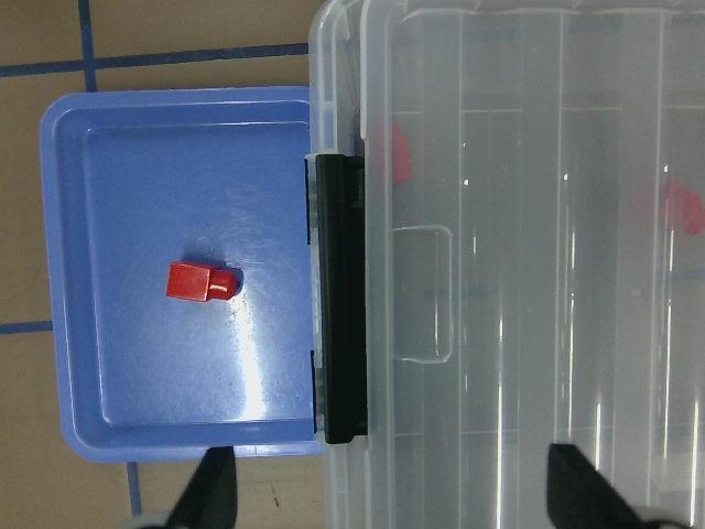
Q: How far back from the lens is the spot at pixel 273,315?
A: 48.7 cm
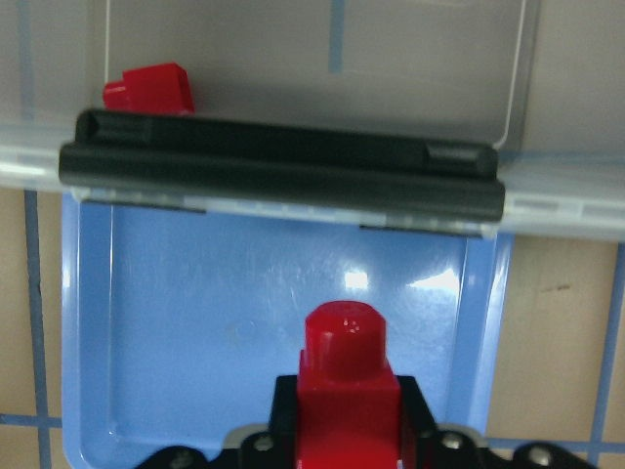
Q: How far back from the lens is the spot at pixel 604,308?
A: 36.9 cm
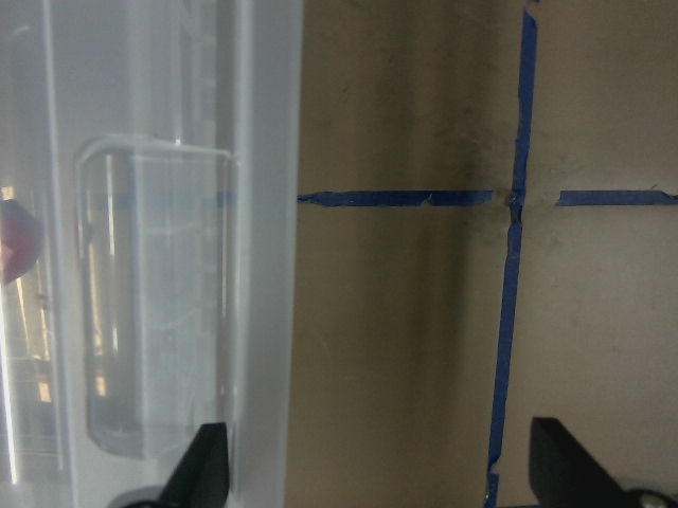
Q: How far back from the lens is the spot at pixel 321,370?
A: 33.5 cm
